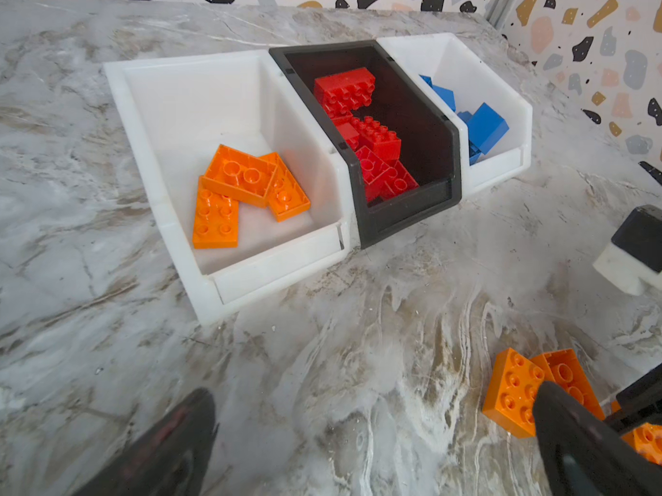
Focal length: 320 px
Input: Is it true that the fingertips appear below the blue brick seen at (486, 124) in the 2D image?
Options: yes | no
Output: yes
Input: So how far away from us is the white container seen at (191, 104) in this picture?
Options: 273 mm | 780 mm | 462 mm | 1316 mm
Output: 273 mm
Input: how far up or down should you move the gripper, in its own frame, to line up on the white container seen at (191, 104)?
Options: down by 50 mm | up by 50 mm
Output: up by 50 mm
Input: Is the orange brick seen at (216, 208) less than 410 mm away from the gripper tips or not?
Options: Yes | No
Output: Yes
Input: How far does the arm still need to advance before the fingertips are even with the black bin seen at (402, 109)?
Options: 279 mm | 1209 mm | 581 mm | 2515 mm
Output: 279 mm
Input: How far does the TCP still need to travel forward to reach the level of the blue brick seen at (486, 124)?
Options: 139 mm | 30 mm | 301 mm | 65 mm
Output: 301 mm
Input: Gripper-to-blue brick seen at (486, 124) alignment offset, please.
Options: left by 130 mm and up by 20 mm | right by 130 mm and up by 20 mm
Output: right by 130 mm and up by 20 mm
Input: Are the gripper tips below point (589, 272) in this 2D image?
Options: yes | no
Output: yes
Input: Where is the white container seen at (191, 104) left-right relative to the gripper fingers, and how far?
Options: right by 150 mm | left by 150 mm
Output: left by 150 mm
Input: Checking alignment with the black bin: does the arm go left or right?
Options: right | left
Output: right
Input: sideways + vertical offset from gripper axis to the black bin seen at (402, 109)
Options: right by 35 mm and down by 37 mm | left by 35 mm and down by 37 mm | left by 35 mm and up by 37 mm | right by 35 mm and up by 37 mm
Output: right by 35 mm and up by 37 mm
